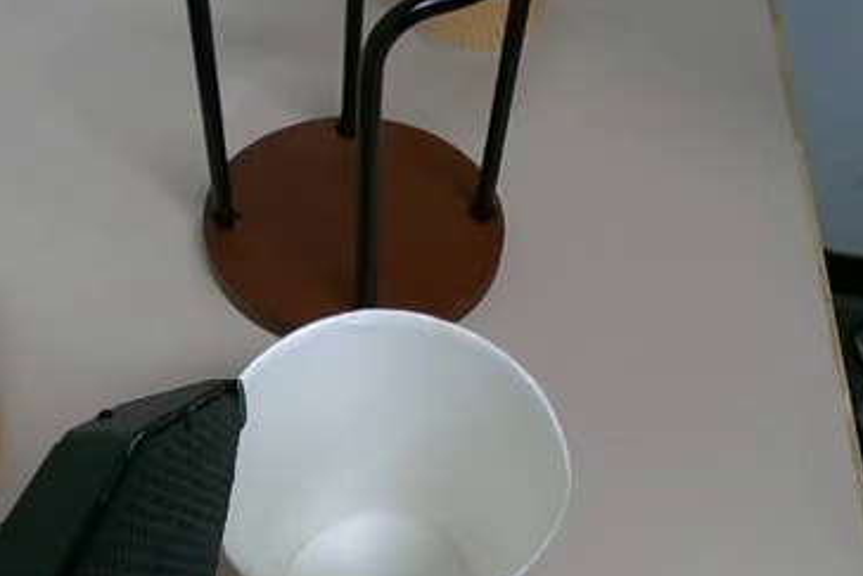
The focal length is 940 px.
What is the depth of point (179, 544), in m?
0.08
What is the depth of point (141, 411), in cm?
8.5
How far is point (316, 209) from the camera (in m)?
0.33
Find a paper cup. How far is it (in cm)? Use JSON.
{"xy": [401, 456], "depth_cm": 24.1}
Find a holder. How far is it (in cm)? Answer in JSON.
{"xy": [323, 228], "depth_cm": 32.7}
